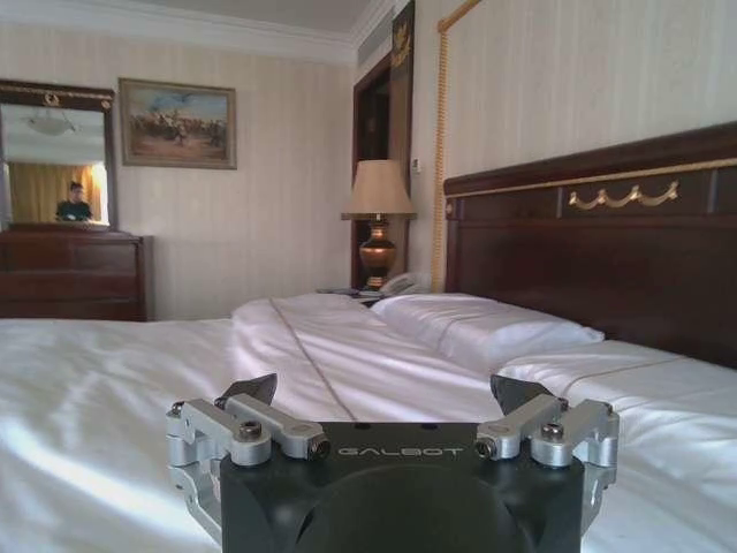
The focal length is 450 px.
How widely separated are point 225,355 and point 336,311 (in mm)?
489

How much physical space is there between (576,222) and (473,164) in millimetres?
717

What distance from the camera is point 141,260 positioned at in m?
2.89

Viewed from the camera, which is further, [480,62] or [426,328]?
[480,62]

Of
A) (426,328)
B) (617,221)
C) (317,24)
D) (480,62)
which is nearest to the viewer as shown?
(617,221)

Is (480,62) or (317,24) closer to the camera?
(480,62)

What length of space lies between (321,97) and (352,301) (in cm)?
234.8

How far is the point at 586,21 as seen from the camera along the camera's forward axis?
1380 millimetres

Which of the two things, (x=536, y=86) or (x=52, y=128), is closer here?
(x=536, y=86)

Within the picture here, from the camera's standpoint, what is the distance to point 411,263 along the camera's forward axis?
2648mm

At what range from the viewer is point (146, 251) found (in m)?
3.28

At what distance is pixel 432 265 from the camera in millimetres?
2362

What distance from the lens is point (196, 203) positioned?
3385mm

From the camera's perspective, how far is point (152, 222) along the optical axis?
3304mm

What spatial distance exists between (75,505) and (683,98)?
1460 mm

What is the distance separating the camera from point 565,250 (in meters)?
1.43

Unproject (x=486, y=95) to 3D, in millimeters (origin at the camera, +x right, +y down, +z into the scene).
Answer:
(521, -782, 1897)

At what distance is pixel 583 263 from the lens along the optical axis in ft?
4.49

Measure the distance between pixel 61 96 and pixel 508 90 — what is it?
290.7 centimetres

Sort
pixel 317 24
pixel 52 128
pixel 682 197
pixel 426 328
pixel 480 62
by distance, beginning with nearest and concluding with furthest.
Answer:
1. pixel 682 197
2. pixel 426 328
3. pixel 480 62
4. pixel 52 128
5. pixel 317 24

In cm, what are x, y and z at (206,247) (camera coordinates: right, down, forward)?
(-119.4, -25.1, 344.0)

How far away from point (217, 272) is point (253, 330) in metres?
2.43

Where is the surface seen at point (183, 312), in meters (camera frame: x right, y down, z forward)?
(-1.372, 0.251, 3.443)
